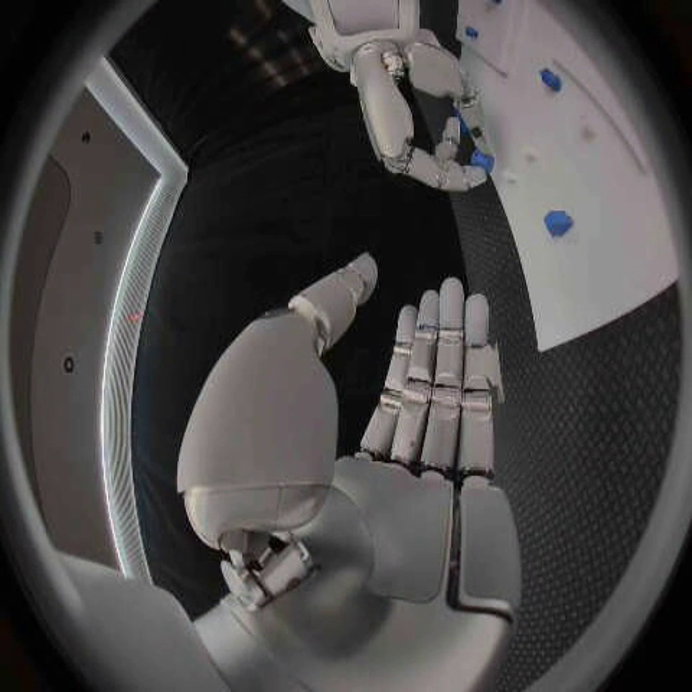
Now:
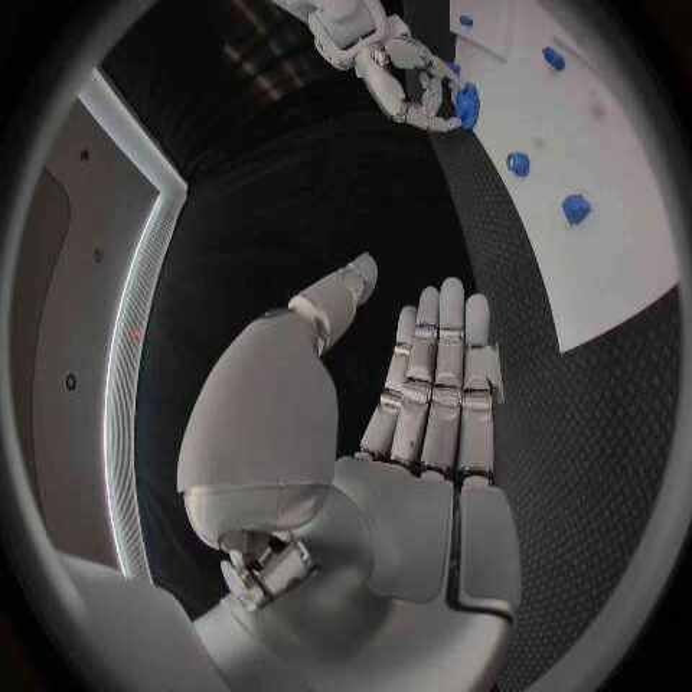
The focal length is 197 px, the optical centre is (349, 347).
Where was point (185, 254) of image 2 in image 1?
[184, 238]
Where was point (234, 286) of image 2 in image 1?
[234, 272]
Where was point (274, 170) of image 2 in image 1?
[276, 158]
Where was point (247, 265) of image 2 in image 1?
[247, 252]
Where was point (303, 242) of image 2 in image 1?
[303, 232]
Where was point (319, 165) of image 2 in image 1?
[321, 155]
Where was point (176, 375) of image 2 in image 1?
[174, 359]
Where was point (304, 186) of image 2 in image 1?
[306, 176]
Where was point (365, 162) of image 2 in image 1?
[367, 155]
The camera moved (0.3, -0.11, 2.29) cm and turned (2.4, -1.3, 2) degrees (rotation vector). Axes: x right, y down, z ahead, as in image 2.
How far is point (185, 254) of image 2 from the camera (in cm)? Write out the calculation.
Match in image 1: (184, 238)
Lens distortion: too large to triangulate
Depth by eye ≈ 105.6 cm
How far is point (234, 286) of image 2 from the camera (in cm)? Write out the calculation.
Match in image 1: (234, 272)
Lens distortion: too large to triangulate
Depth by eye ≈ 84.6 cm
